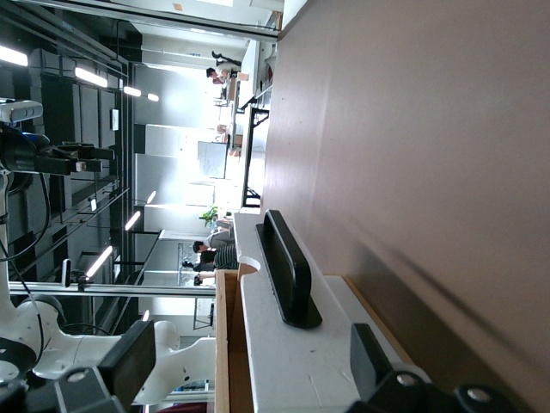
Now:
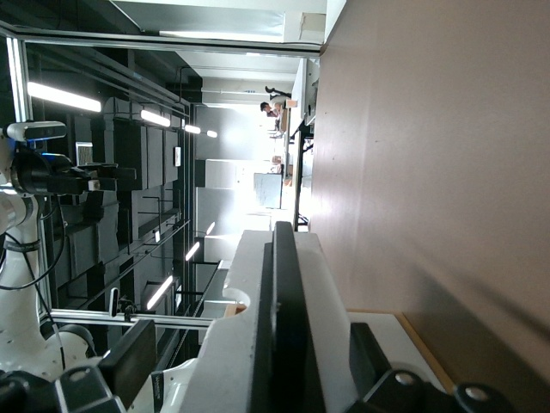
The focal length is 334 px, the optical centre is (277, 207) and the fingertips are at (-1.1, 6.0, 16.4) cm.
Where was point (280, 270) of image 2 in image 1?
[286, 244]
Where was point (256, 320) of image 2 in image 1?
[269, 275]
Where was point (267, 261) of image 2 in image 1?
[262, 237]
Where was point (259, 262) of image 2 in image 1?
[256, 239]
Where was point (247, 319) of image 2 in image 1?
[263, 275]
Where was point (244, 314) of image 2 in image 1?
[260, 272]
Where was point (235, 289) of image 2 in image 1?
[247, 257]
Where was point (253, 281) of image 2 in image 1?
[257, 252]
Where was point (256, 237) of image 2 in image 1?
[246, 219]
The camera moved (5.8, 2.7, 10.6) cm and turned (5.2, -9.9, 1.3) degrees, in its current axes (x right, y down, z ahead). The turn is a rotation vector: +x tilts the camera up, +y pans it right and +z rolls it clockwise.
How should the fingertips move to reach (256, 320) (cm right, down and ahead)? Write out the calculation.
Match in image 1: (269, 275)
Lens distortion: small
Without the rotation = (269, 275) rotated by (-5.2, 9.9, -1.3) degrees = (330, 308)
Disparity in x = 330 − 256 = 74 px
Pixels from centre = 330 − 277 = 53 px
Depth = (focal length × move right − pixels from centre × move ahead) ÷ disparity = (334 × 5.8 − 53 × 10.6) ÷ 74 = (1937.2 − 561.8) ÷ 74 = 1375.4 ÷ 74 = 18.6 cm
Right of the camera = (x − centre x) × depth ÷ focal length = (256 − 277) × 18.6 ÷ 334 = -1.2 cm
Down from the camera = (y − centre y) × depth ÷ focal length = (320 − 207) × 18.6 ÷ 334 = 6.3 cm
Offset = (right, down, depth) − fingertips = (-1.2, 6.3, 18.6) − (-1.1, 6.0, 16.4) = (-0.1, 0.3, 2.2) cm
Between the fingers? no
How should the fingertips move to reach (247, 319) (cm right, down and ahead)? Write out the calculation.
Match in image 1: (263, 275)
Lens distortion: small
Without the rotation = (263, 275) rotated by (-5.2, 9.9, -1.3) degrees = (323, 308)
Disparity in x = 323 − 247 = 76 px
Pixels from centre = 323 − 277 = 46 px
Depth = (focal length × move right − pixels from centre × move ahead) ÷ disparity = (334 × 5.8 − 46 × 10.6) ÷ 76 = (1937.2 − 487.6) ÷ 76 = 1449.6 ÷ 76 = 19.1 cm
Right of the camera = (x − centre x) × depth ÷ focal length = (247 − 277) × 19.1 ÷ 334 = -1.7 cm
Down from the camera = (y − centre y) × depth ÷ focal length = (319 − 207) × 19.1 ÷ 334 = 6.4 cm
Offset = (right, down, depth) − fingertips = (-1.7, 6.4, 19.1) − (-1.1, 6.0, 16.4) = (-0.6, 0.4, 2.7) cm
Between the fingers? no
